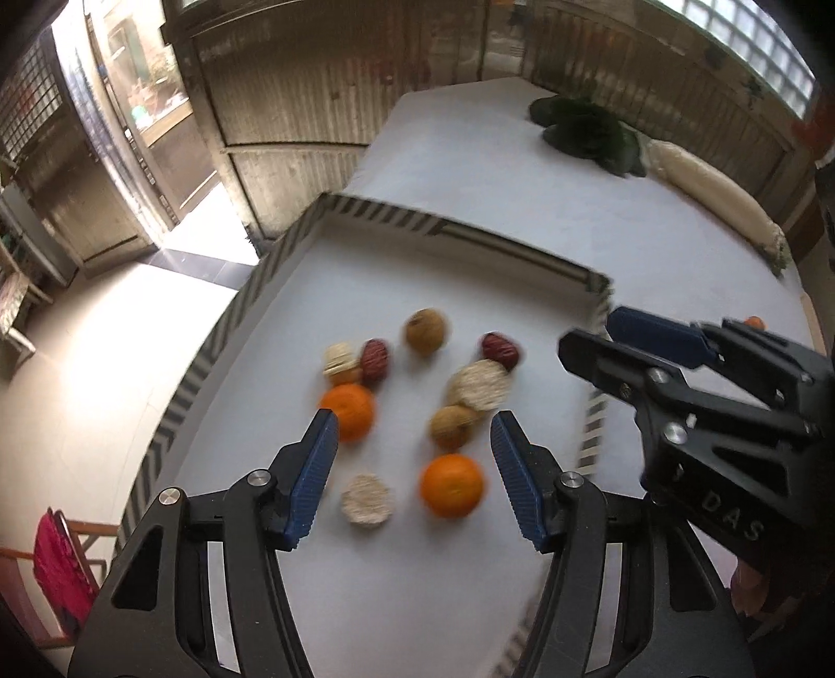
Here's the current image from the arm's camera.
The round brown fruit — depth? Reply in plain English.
Along the camera's viewing axis, the round brown fruit is 18 cm out.
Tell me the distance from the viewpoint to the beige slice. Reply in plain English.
In camera coordinates, the beige slice has a depth of 14 cm.
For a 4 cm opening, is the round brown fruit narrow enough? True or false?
True.
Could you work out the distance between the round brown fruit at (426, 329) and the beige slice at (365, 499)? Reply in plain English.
The round brown fruit and the beige slice sit about 10 cm from each other.
